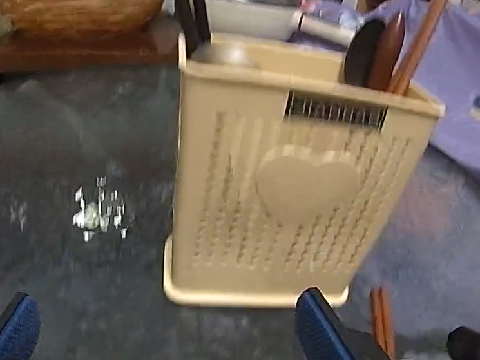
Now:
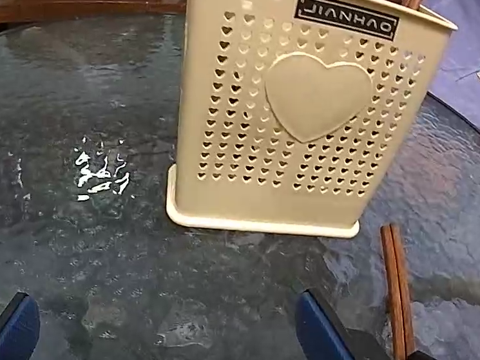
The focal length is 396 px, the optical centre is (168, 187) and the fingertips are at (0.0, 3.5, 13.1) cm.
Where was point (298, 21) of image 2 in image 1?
[288, 119]
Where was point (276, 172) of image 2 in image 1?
[267, 254]
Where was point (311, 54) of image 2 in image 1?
[300, 148]
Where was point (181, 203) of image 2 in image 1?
[177, 279]
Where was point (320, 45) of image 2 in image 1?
[309, 139]
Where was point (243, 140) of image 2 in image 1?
[235, 225]
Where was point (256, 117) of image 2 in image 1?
[248, 205]
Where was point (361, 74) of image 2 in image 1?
[348, 166]
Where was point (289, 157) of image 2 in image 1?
[279, 240]
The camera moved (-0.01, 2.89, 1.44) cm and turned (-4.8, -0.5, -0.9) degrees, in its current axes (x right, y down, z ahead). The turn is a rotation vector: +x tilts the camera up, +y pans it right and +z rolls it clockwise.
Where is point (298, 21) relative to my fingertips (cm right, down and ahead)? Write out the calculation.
In image 1: (288, 119)
Lens distortion: too large to triangulate
Depth by eye ≈ 16.0 cm
Right of the camera ≈ 5.8 cm
Down from the camera ≈ -7.5 cm
Offset = (right, down, depth) - fingertips = (5.8, -7.5, 16.0) - (0.0, 3.5, 13.1) = (5.8, -11.0, 2.9) cm
Between the fingers? no
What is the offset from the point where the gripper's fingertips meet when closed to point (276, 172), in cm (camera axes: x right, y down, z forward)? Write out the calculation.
In image 1: (267, 254)
Lens distortion: small
With the camera's turn undone = (267, 254) rotated by (4.8, 0.5, 0.9) degrees = (269, 222)
Disparity in y = 222 - 172 = 50 px
Pixels from centre = 222 - 187 = 35 px
Depth = (focal length * move down - pixels from centre * move ahead) / disparity = (396 * 2.89 - 35 * 1.44) / 50 = (1144.44 - 50.4) / 50 = 1094.04 / 50 = 21.9 cm
Right of the camera ≈ 6.1 cm
Down from the camera ≈ -0.8 cm
Offset = (right, down, depth) - fingertips = (6.1, -0.8, 21.9) - (0.0, 3.5, 13.1) = (6.1, -4.3, 8.8) cm
Between the fingers? no
